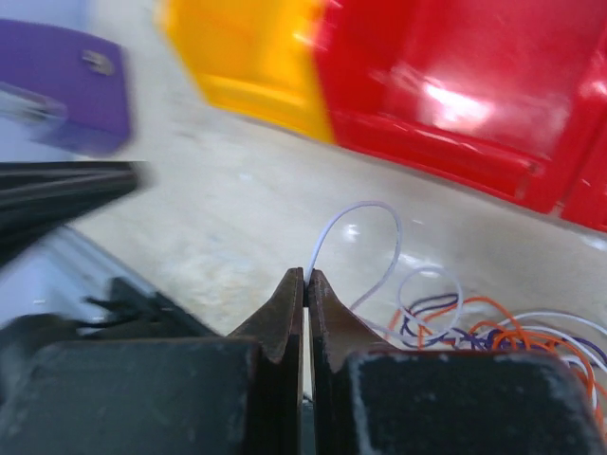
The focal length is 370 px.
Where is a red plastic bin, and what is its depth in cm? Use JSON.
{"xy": [477, 94], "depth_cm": 20.4}
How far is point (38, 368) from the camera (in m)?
0.032
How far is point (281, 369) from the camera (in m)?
0.045
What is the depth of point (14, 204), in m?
0.089
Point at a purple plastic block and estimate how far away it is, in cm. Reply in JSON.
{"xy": [70, 68], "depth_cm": 34.3}
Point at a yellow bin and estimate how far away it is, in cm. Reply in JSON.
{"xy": [245, 49], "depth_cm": 27.8}
